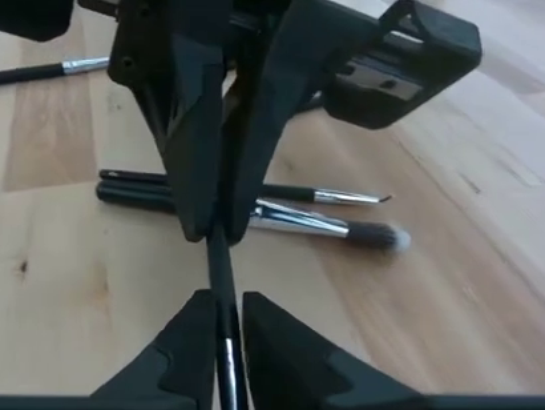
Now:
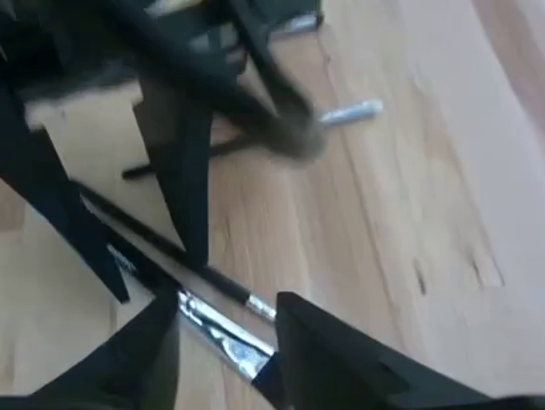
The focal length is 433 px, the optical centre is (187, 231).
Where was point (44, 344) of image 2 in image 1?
[135, 261]
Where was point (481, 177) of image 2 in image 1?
[487, 121]
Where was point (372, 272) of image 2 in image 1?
[428, 184]
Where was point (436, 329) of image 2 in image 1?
[504, 216]
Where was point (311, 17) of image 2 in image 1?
hidden
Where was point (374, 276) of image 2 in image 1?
[431, 186]
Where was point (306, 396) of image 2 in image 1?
on the gripper
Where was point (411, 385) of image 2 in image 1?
on the gripper
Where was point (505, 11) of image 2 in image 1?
hidden
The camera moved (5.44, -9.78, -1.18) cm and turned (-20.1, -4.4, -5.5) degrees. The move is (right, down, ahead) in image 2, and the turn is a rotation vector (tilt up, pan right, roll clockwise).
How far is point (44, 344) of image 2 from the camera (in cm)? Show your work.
Match in image 1: (135, 261)
Lens distortion: small
Without the rotation = (135, 261) rotated by (20.1, 4.4, 5.5) degrees = (172, 102)
Disparity in y = 102 - 344 = -242 px
Pixels from centre = 102 - 231 = -129 px
Depth = (focal length · move down - pixels from centre · move ahead) / disparity = (433 · (-9.78) - (-129) · (-1.18)) / (-242) = (-4234.74 - 152.22) / (-242) = -4386.96 / (-242) = 18.1 cm
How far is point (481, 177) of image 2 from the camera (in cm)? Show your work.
Match in image 1: (487, 121)
Lens distortion: small
Without the rotation = (487, 121) rotated by (20.1, 4.4, 5.5) degrees = (616, -38)
Disparity in y = -38 - 177 = -215 px
Pixels from centre = -38 - 231 = -269 px
Depth = (focal length · move down - pixels from centre · move ahead) / disparity = (433 · (-9.78) - (-269) · (-1.18)) / (-215) = (-4234.74 - 317.42) / (-215) = -4552.16 / (-215) = 21.2 cm
